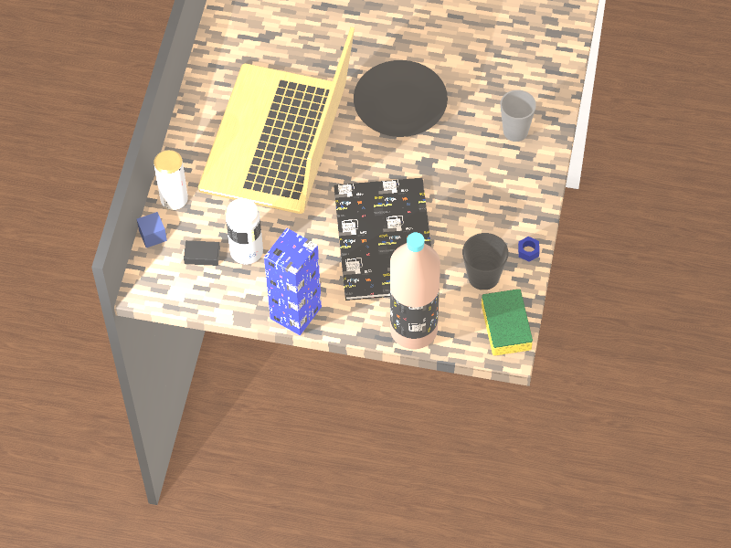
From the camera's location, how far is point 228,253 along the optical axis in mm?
3922

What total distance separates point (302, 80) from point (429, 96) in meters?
0.251

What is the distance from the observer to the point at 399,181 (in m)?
3.986

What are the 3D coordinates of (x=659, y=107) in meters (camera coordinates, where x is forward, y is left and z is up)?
(5.135, -0.726, 0.412)

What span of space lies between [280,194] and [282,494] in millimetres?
904

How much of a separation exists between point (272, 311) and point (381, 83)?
572 millimetres

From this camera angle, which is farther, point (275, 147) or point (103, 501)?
point (103, 501)

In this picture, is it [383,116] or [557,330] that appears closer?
[383,116]

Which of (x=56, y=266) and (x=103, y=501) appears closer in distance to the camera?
(x=103, y=501)

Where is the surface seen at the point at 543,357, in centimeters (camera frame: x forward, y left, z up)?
(477.9, -40.9, -19.2)

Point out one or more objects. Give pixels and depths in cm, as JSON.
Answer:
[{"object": "book", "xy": [376, 230], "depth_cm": 392.9}, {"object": "sponge", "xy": [506, 321], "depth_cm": 379.7}]

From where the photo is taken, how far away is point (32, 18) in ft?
17.375

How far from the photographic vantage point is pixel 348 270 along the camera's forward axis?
3885 mm

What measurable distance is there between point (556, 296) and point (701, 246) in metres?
0.376

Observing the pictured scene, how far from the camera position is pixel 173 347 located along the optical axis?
4482 mm

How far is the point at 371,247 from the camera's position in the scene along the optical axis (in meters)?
3.911

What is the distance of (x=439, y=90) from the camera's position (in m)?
4.089

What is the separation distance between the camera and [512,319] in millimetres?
3800
